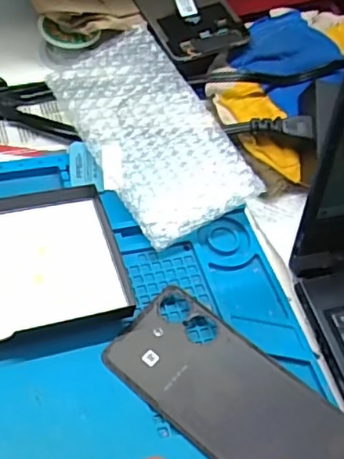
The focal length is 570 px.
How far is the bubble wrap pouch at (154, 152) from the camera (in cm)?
43.5
